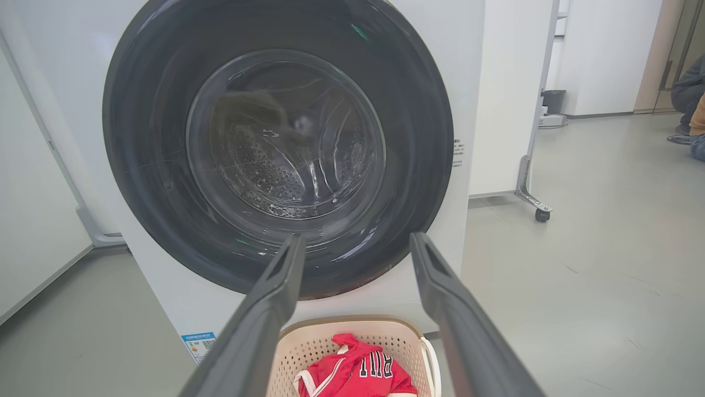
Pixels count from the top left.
(1) Estimate the distance between the camera and the spot at pixel <138, 289>. A rough figure will do. Use a full sentence.
Solution: The image puts the spot at pixel <138, 289> at a depth of 0.75 meters.
(2) Locate the basket and estimate the distance from the camera (metres).
Solution: <308, 342>, 0.51 meters
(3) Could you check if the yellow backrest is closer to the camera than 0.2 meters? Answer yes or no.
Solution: I can't spot any yellow backrest.
